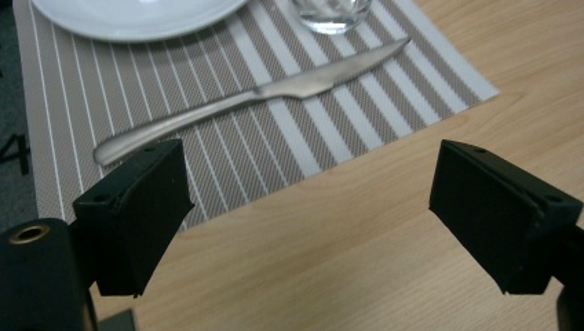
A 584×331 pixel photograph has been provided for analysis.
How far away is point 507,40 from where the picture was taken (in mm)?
233

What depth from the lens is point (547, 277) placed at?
0.069 m

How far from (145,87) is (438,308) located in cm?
23.1

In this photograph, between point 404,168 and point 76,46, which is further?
point 76,46

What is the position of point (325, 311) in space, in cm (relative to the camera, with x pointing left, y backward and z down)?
(-1.8, -15.7, 7.6)

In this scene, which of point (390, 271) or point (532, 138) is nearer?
point (390, 271)

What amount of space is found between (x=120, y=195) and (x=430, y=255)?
0.527 ft

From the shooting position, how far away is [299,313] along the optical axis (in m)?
0.156

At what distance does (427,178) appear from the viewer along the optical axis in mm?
187

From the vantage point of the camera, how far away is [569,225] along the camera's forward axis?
0.064m

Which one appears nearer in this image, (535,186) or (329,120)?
(535,186)

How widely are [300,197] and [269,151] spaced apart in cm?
3.7

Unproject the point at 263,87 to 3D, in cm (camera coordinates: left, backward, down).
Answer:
(1.9, -20.5, -5.3)

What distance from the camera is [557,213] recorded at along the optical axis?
2.47 inches

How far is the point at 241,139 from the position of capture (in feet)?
0.642

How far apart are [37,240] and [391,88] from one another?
208 mm

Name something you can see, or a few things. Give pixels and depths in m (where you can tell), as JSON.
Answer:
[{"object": "table knife", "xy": [276, 90], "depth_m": 0.205}, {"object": "white plate", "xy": [131, 14], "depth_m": 0.236}, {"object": "striped placemat", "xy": [69, 90], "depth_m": 0.210}, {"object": "clear glass", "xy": [331, 14]}]

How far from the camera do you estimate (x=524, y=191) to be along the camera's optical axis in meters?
0.068
